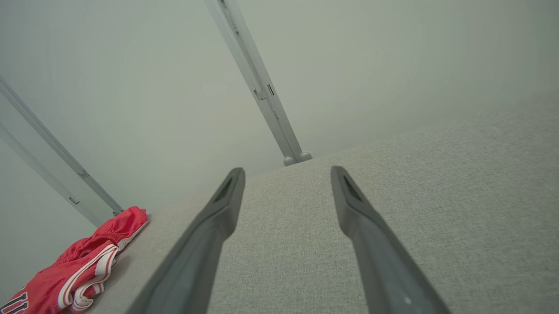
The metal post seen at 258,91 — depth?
About 695 mm.
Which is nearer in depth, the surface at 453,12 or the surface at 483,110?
The surface at 483,110.
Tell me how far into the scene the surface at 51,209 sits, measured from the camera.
About 743 mm.
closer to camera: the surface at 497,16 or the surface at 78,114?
The surface at 497,16.
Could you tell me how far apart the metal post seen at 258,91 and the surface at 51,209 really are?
About 862 mm.
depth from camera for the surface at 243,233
About 332 mm.
